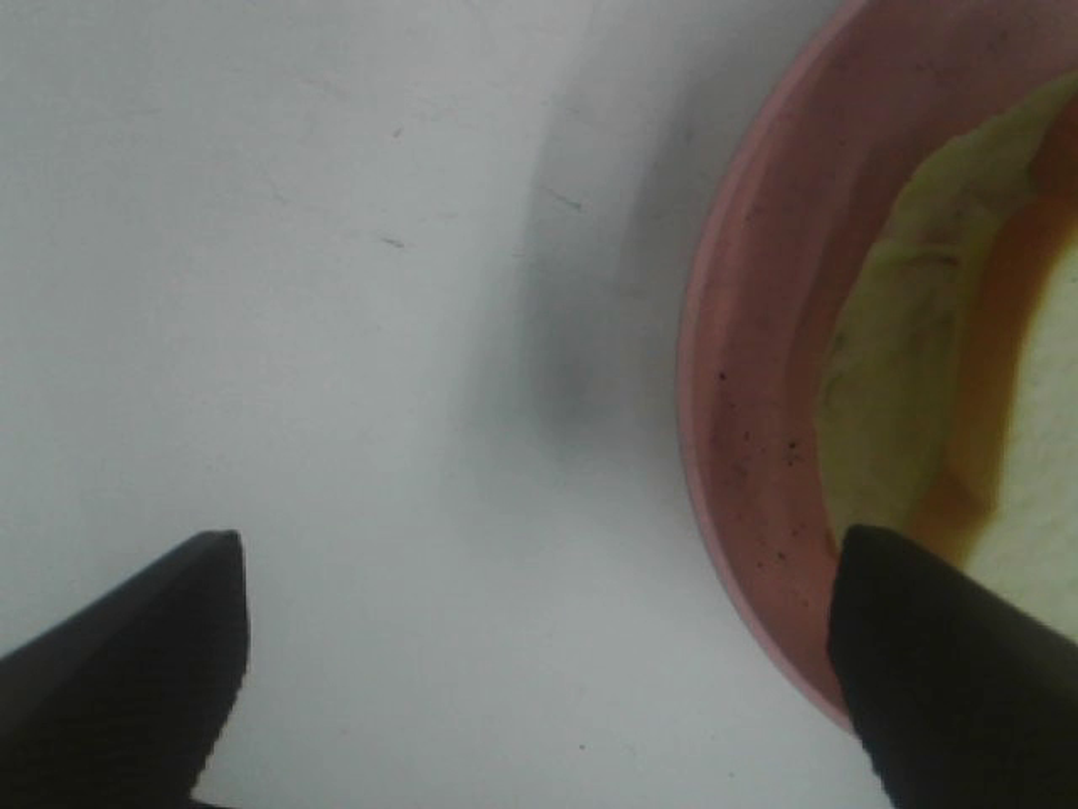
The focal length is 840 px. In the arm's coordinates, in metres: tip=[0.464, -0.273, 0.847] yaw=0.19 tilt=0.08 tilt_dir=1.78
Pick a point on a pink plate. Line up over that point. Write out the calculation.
Pink plate: at (903, 75)
Spot straight below the gripper: (531, 390)
Offset right in the picture ≈ 0.085 m
Offset up in the picture ≈ 0.076 m
Picture right, in the arm's axes = (cos(yaw), sin(yaw)) = (cos(0.19), sin(0.19)) = (0.982, 0.189)
Picture up, in the arm's axes = (-sin(yaw), cos(yaw)) = (-0.189, 0.982)
Move = offset right * picture right + offset up * picture up = 0.085 * (0.982, 0.189) + 0.076 * (-0.189, 0.982) = (0.069, 0.091) m
Target = tip + move = (0.464, -0.273) + (0.069, 0.091) = (0.533, -0.182) m
Length of the move = sqrt(0.069^2 + 0.091^2) = 0.114 m
Lined up to begin with (within 0.02 m)? 0.114 >= 0.02, so no
